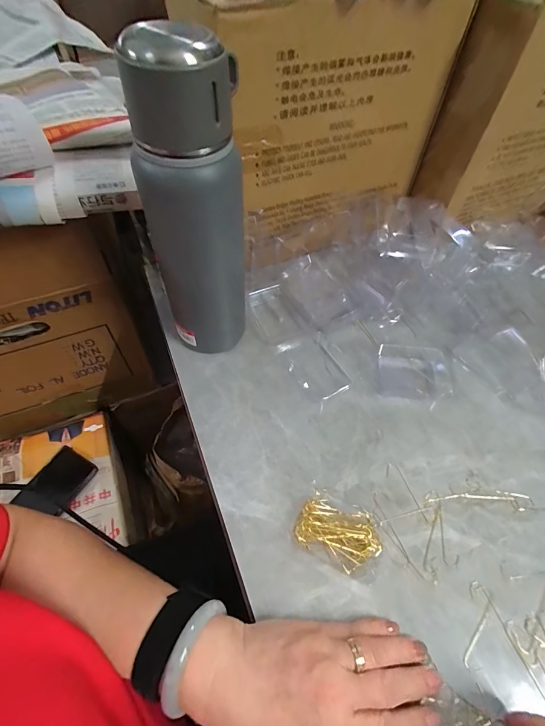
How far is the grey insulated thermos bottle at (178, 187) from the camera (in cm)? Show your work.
Edges: (170, 20), (218, 353)
Physical span ≈ 30.2 cm
Span in pixels = √((218 - 170)² + (353 - 20)²) = 336 px
Focal length ≈ 350 px
Depth = focal length · physical span / span in pixels = 350 · 30.2 / 336 = 31.5 cm
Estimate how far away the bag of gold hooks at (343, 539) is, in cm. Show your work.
Edges: (300, 508), (379, 556)
Physical span ≈ 8.0 cm
Span in pixels = √((379 - 300)² + (556 - 508)²) = 92 px
Depth = focal length · physical span / span in pixels = 350 · 8.0 / 92 = 30.4 cm
